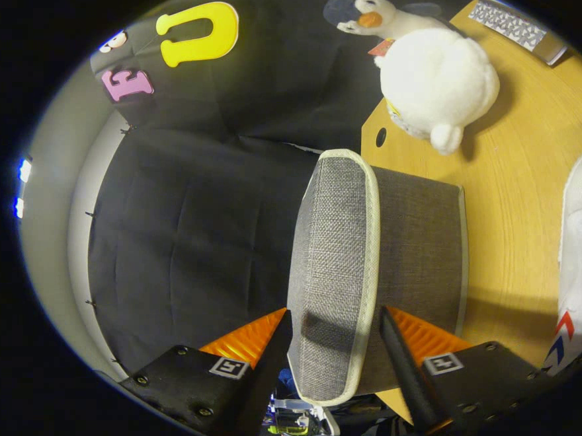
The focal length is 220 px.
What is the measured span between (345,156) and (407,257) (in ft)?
0.342

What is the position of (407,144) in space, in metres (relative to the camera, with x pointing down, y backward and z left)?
(-0.166, -0.349, -0.214)

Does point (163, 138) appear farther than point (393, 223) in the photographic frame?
Yes

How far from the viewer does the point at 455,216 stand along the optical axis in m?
0.175

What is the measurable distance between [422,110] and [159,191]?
1.130 meters

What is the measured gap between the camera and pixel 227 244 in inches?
36.36

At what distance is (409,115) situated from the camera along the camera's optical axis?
0.197 m

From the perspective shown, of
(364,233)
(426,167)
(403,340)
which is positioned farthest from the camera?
(426,167)

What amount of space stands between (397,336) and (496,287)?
0.143m

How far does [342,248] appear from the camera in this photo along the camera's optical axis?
0.434ft

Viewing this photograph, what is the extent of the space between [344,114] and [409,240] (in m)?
0.654

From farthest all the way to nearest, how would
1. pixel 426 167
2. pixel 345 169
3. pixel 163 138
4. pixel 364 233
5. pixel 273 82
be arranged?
pixel 163 138, pixel 273 82, pixel 426 167, pixel 345 169, pixel 364 233

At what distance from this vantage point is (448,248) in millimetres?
162

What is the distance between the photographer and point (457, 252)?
162mm

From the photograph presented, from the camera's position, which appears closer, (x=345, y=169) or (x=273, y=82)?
(x=345, y=169)

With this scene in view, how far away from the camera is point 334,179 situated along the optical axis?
15.4cm

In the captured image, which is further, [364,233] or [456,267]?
[456,267]

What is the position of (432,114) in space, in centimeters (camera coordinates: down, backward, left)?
(-12.7, -16.5, -13.8)

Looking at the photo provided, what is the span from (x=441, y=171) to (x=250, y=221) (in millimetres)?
803

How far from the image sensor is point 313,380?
0.371 ft

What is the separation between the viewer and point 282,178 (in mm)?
970

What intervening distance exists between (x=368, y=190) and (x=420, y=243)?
78 millimetres

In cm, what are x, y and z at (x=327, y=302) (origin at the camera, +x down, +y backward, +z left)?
(6.1, -12.6, -2.1)
